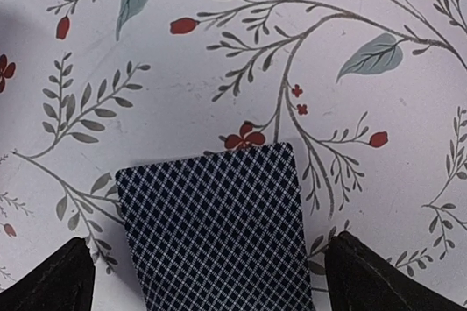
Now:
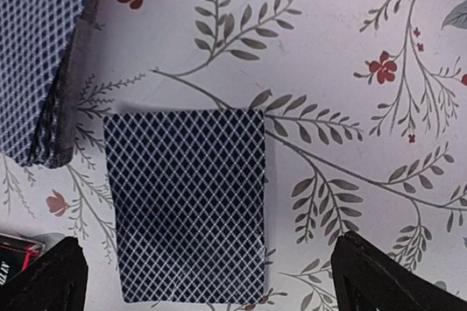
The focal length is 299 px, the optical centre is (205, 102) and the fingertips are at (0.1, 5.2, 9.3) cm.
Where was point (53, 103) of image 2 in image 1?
out of view
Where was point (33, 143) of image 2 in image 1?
out of view
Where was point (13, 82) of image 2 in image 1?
out of view
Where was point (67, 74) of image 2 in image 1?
out of view
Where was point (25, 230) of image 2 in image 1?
out of view
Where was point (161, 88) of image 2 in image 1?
[20, 169]
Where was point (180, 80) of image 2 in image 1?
[33, 162]
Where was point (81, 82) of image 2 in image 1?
out of view
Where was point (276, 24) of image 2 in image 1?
[114, 103]
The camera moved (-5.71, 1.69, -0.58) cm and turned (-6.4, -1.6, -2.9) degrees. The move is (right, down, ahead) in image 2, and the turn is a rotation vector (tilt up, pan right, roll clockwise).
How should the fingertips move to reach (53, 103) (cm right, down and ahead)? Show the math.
In image 1: out of view, so can't triangulate
Depth by eye ~ 9.5 cm
Right of the camera ~ -5.3 cm
Down from the camera ~ 0.0 cm
Offset = (right, down, depth) - fingertips = (-5.3, 0.0, 9.5) - (0.1, 5.2, 9.3) = (-5.4, -5.2, 0.2) cm
Between the fingers? no
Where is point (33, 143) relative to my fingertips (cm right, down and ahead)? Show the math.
In image 1: out of view, so can't triangulate
Depth by eye ~ 9.4 cm
Right of the camera ~ -6.1 cm
Down from the camera ~ 1.4 cm
Offset = (right, down, depth) - fingertips = (-6.1, 1.4, 9.4) - (0.1, 5.2, 9.3) = (-6.2, -3.8, 0.1) cm
Between the fingers? no
